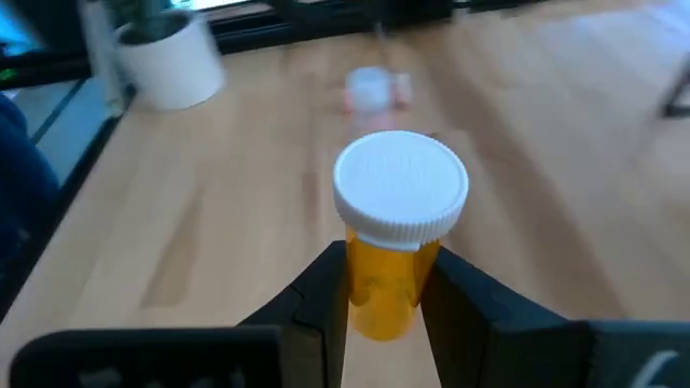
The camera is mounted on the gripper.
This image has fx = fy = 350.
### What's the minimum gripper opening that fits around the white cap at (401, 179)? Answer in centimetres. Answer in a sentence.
The white cap at (401, 179) is approximately 2.6 cm in width.

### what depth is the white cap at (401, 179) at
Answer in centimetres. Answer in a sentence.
The picture puts the white cap at (401, 179) at a depth of 7.0 cm.

